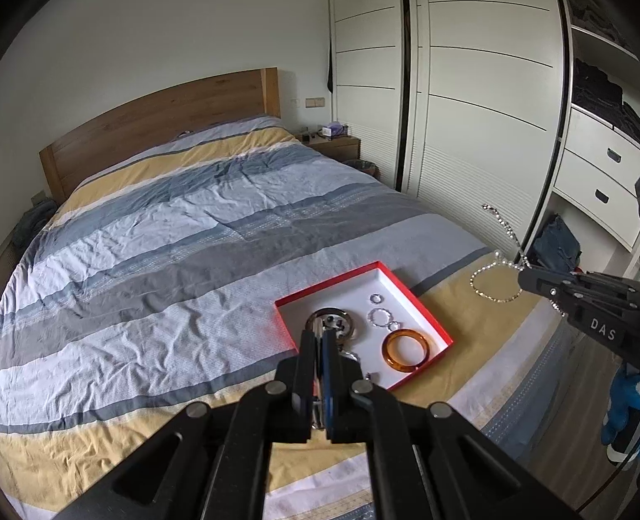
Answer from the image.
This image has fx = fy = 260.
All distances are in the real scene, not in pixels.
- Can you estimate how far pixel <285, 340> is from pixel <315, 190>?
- ~553 millimeters
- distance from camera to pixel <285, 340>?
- ~382 millimeters
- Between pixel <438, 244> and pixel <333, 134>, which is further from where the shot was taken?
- pixel <333, 134>
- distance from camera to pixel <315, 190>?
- ~809 millimeters
